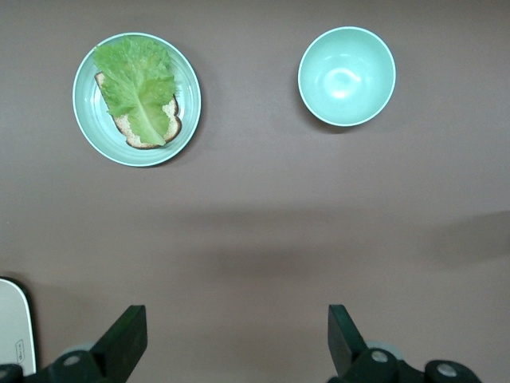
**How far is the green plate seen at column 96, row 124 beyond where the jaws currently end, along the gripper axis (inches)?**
13.3 in

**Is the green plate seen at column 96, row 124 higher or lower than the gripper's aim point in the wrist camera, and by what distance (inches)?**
Up 5.7 in

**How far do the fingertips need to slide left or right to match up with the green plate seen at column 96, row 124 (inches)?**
Left 9.7 in

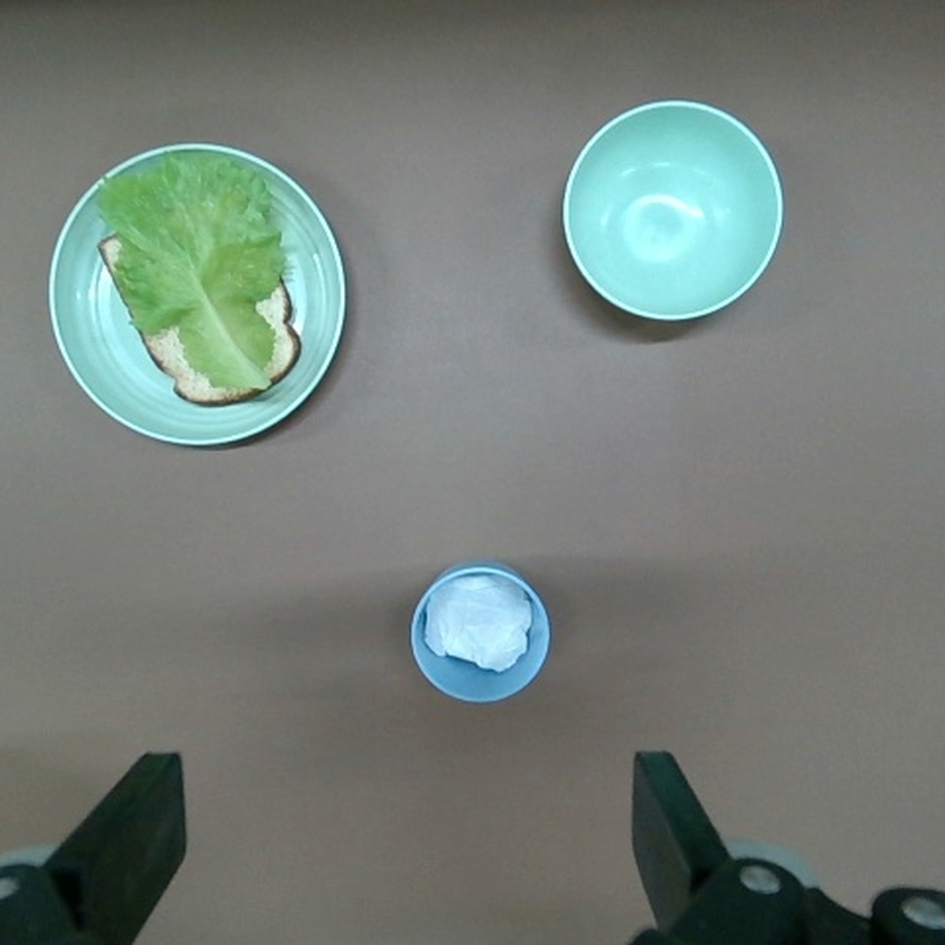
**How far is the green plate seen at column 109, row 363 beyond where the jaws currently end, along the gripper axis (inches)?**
14.5 in

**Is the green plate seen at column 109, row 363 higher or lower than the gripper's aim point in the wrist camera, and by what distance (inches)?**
Up 4.4 in

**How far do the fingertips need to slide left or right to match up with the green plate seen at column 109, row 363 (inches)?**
Left 9.1 in

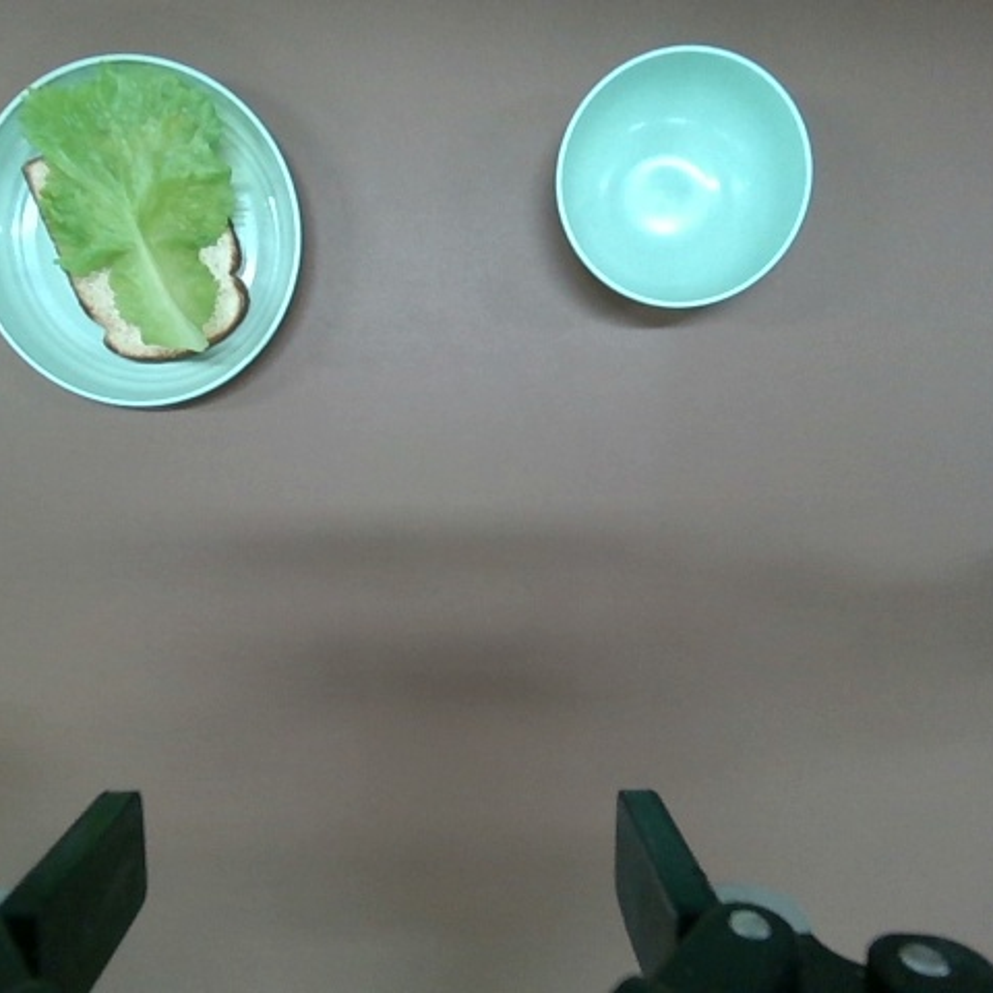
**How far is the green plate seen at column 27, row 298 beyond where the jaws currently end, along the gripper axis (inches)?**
13.2 in

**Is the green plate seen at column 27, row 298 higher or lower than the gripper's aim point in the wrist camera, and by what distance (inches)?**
Up 6.3 in

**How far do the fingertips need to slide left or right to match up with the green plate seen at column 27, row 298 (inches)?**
Left 9.3 in

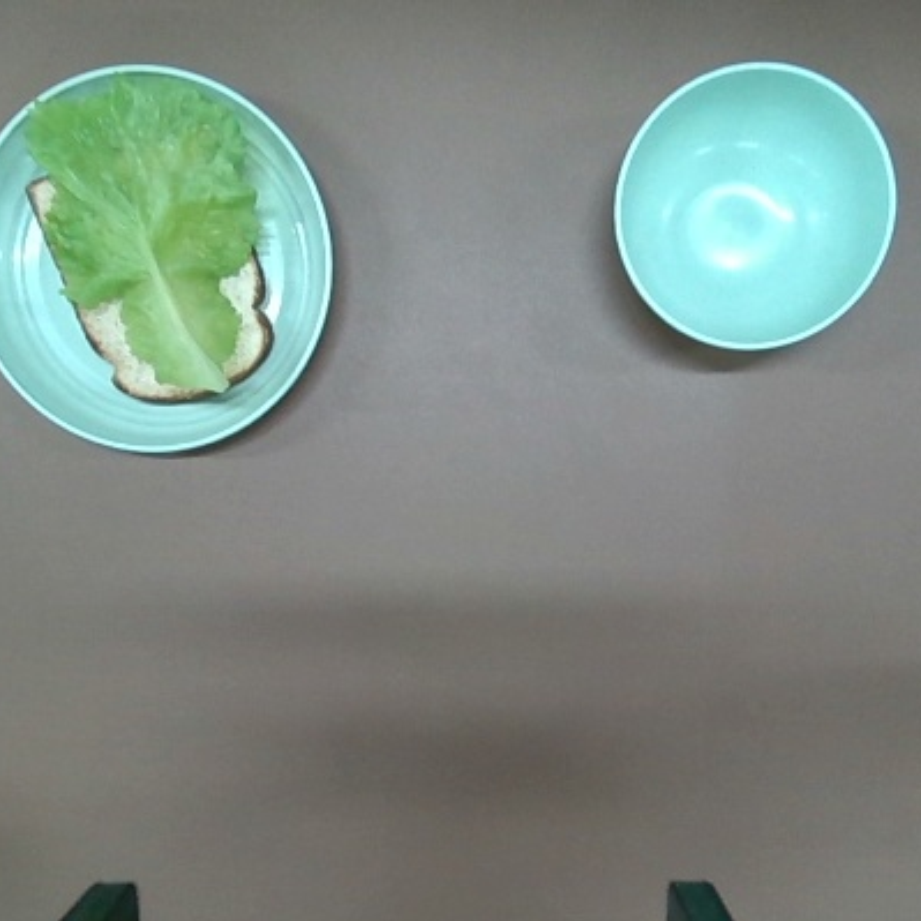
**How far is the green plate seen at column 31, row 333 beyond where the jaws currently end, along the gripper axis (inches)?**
13.4 in

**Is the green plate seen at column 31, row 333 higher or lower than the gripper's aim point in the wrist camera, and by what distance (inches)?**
Up 6.3 in

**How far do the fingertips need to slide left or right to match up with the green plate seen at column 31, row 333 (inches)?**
Left 9.0 in

